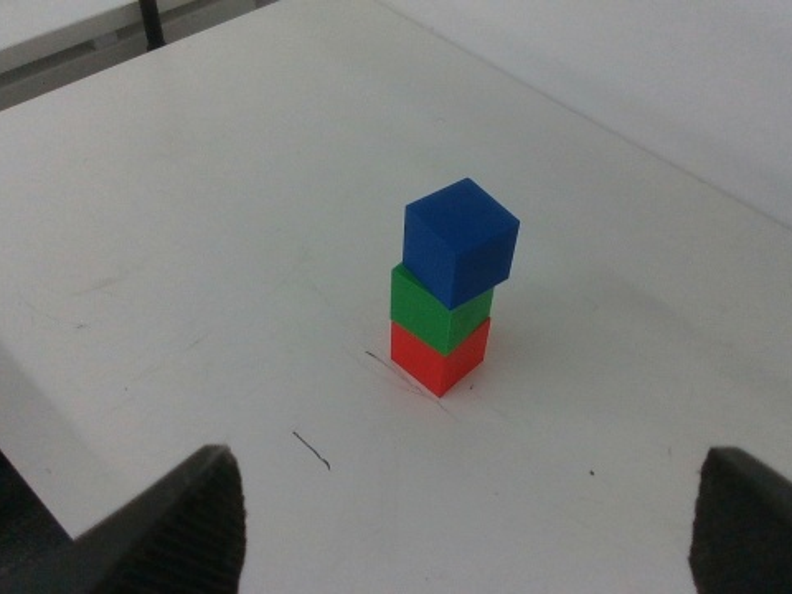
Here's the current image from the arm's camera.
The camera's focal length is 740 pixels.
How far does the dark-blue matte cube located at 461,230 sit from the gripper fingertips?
32.7 cm.
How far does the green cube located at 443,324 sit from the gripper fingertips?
35.7 cm.
